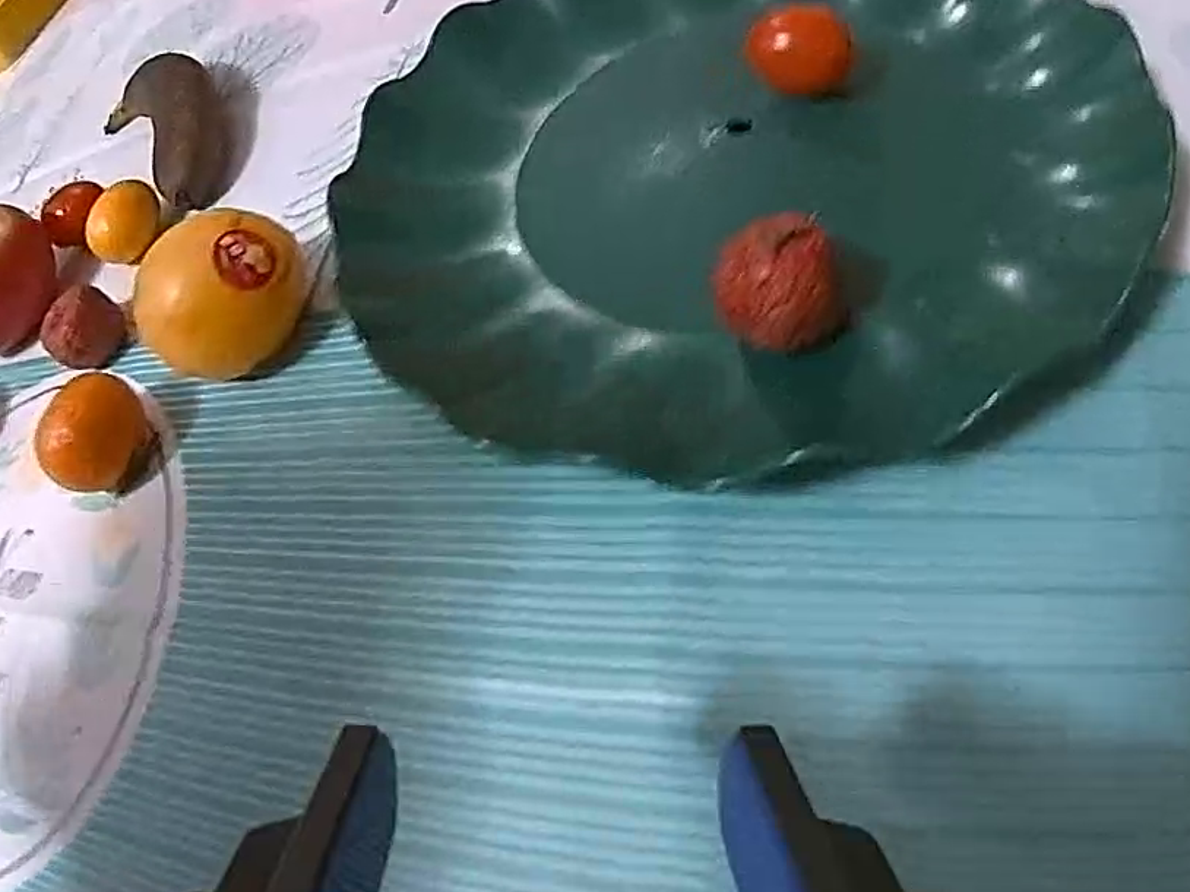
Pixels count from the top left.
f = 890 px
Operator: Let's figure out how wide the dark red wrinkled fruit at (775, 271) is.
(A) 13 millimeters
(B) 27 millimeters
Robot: (B)
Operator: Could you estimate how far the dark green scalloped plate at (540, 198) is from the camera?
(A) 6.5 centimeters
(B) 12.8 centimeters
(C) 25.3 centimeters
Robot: (C)
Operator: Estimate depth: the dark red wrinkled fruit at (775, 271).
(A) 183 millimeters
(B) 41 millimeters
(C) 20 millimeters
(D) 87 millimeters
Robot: (A)
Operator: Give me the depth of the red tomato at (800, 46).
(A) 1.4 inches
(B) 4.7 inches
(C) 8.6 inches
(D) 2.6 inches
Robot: (C)
